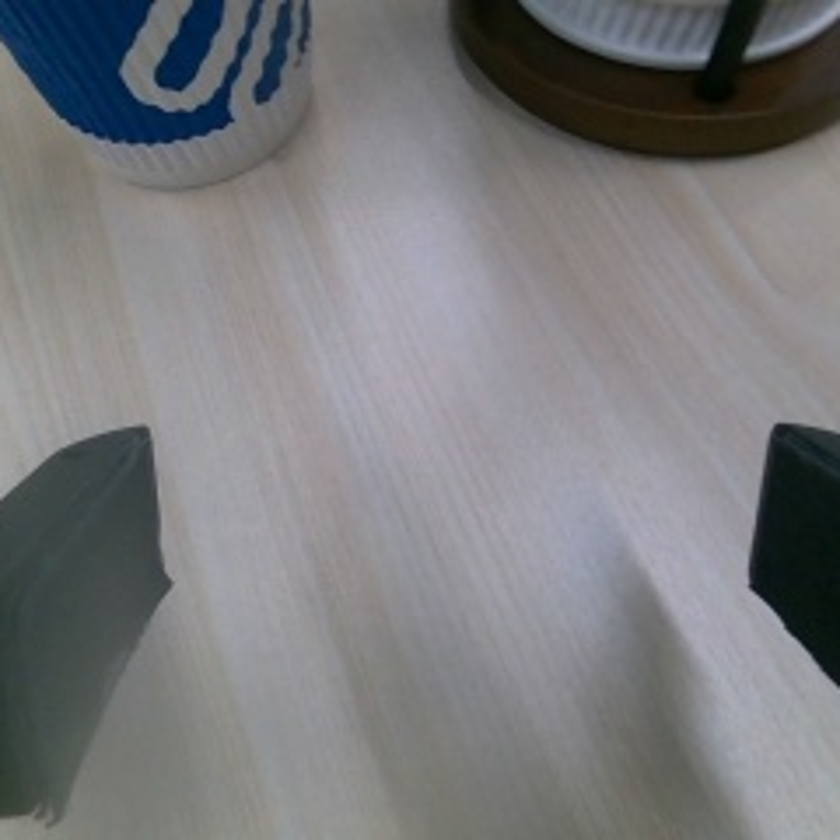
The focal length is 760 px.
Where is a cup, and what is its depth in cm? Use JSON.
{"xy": [173, 78], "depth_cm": 14.0}
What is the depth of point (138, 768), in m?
0.124
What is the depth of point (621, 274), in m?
0.153
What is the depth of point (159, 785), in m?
0.123
